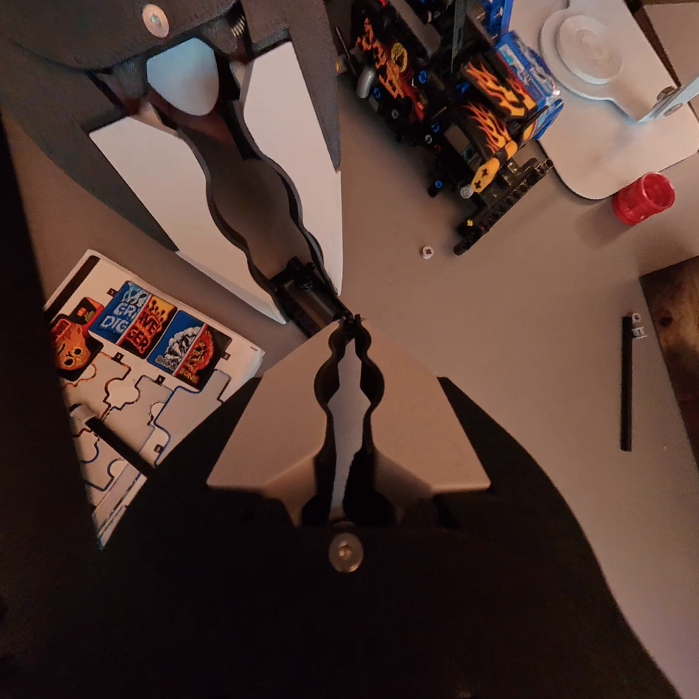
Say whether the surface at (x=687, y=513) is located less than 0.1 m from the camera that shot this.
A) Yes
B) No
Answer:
B
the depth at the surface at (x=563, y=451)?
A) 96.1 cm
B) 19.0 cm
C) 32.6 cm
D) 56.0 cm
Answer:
B
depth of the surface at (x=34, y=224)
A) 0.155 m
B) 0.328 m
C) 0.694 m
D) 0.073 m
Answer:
A
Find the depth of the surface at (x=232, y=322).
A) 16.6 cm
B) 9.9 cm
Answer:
A
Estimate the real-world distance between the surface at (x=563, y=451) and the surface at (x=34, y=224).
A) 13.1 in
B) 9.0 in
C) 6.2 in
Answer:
A
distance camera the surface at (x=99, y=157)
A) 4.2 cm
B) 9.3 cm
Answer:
B
